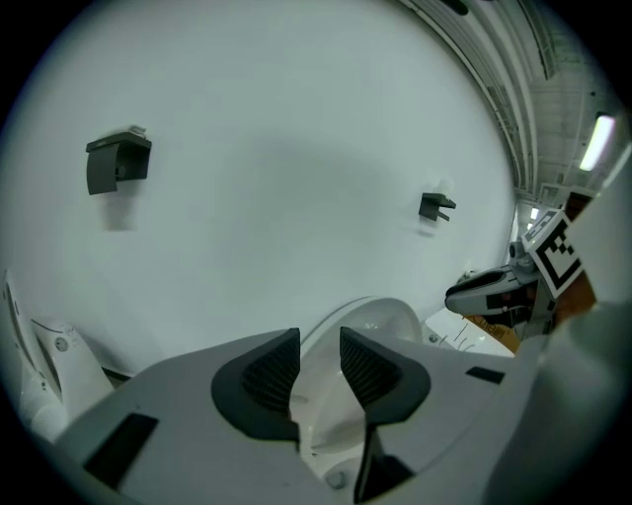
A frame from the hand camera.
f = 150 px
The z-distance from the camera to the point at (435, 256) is 72 cm.
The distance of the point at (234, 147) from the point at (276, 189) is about 15 cm.
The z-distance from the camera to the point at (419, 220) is 59 cm.
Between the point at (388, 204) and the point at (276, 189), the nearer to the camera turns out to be the point at (276, 189).
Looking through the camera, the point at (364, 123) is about 37 cm away.
